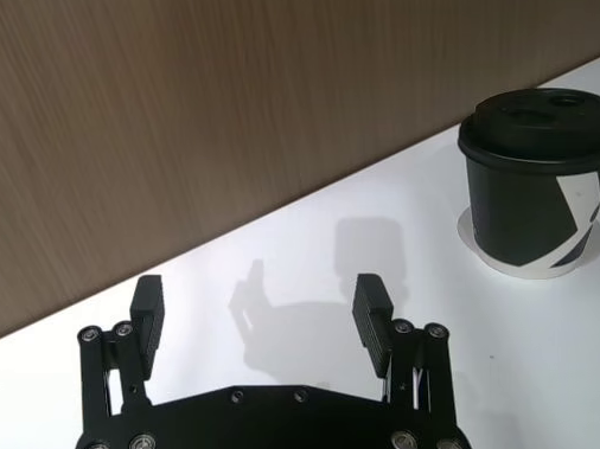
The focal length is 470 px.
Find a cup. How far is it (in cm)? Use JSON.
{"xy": [542, 149], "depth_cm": 24.8}
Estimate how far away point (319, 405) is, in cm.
11.9
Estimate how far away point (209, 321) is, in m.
0.319
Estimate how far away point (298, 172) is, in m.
0.440
